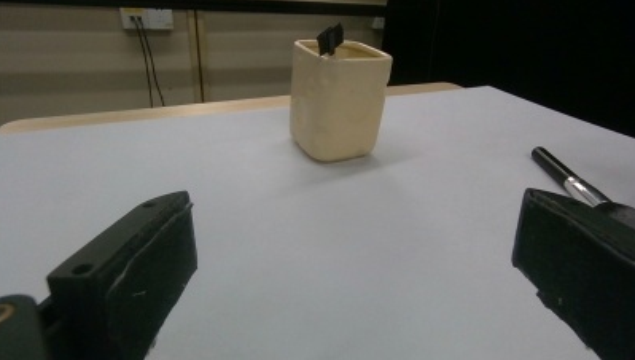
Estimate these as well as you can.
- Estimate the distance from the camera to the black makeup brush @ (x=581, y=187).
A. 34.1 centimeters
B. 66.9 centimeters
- A.
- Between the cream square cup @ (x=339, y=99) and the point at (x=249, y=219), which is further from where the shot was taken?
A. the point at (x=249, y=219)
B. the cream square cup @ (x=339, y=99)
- B.
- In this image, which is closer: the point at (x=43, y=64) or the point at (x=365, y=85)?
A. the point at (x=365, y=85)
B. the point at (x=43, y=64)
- A.
